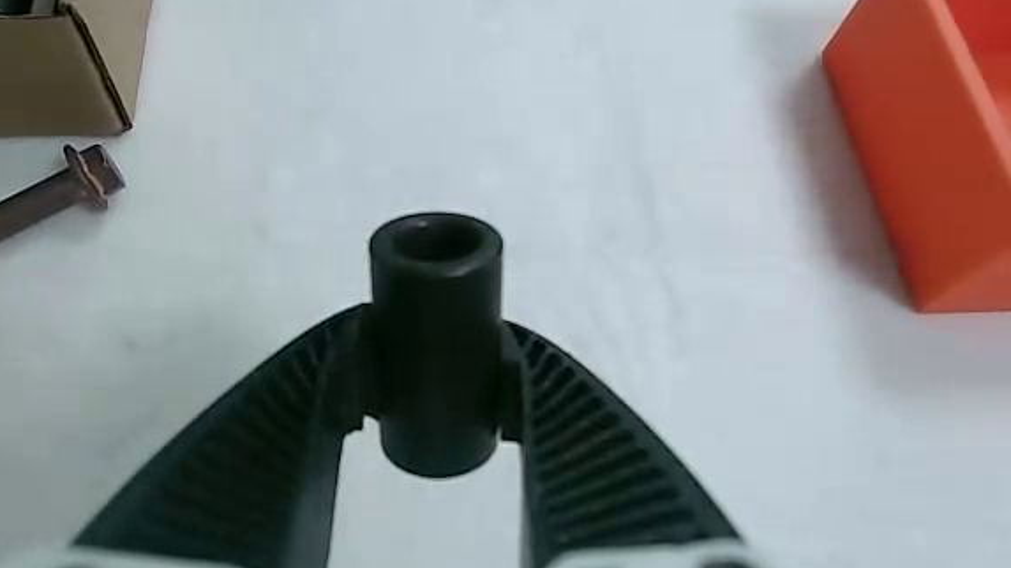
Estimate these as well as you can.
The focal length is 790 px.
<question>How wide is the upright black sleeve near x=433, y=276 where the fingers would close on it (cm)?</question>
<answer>approx. 2.1 cm</answer>
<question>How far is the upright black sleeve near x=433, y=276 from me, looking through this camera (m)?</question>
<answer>approx. 0.118 m</answer>
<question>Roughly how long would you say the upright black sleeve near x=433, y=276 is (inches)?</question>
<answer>approx. 1.8 in</answer>
